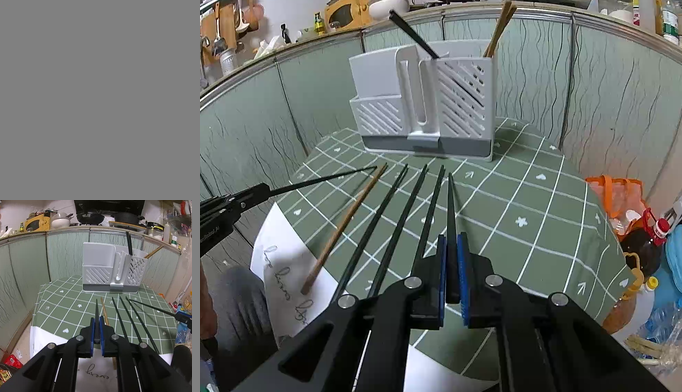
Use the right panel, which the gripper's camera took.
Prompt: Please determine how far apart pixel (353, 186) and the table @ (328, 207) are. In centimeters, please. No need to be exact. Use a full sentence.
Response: The vector from pixel (353, 186) to the table @ (328, 207) has a length of 5 cm.

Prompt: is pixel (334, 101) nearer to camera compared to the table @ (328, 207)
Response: no

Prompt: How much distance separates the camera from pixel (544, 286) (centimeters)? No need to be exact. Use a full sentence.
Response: Seen from the camera, pixel (544, 286) lies at a depth of 18 cm.

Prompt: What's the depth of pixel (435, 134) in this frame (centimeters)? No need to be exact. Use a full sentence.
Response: The distance from the camera to pixel (435, 134) is 33 cm.

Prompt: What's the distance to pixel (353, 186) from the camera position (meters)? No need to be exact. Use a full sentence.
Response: Pixel (353, 186) has a depth from the camera of 0.32 m.

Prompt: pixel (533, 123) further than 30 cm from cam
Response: yes

